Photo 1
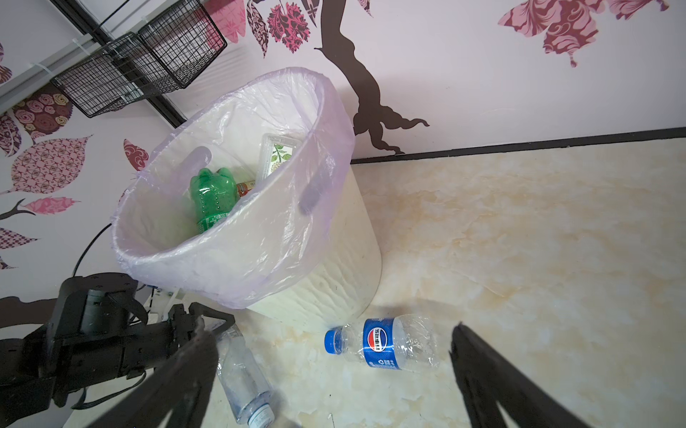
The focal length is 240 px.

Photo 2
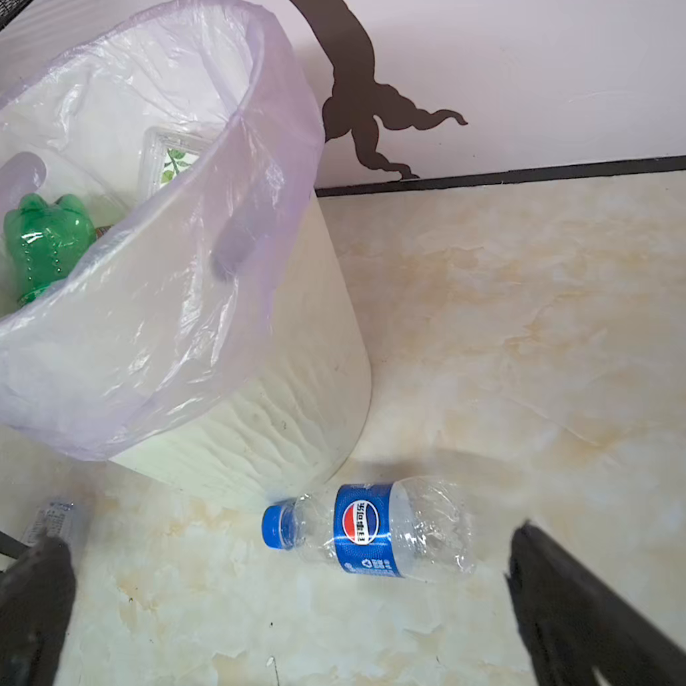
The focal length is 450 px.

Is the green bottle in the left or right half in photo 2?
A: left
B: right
A
